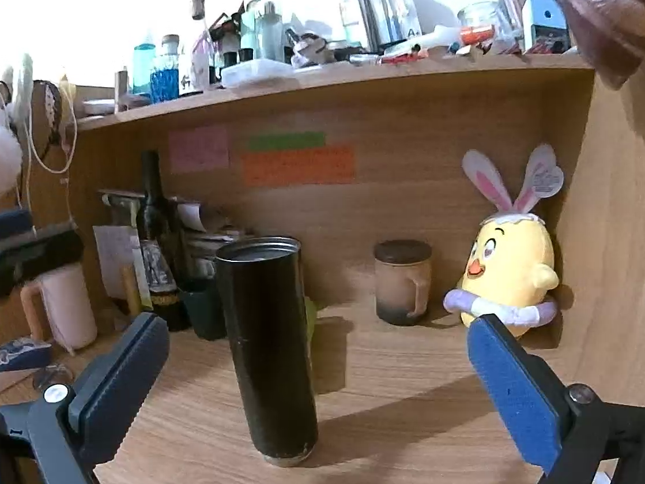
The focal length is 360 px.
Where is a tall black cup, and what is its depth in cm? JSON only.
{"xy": [260, 286], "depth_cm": 23.2}
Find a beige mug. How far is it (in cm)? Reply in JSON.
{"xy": [402, 261], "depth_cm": 50.4}
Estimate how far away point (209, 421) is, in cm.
33.5
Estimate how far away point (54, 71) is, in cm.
46.2
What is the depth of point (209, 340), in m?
0.517
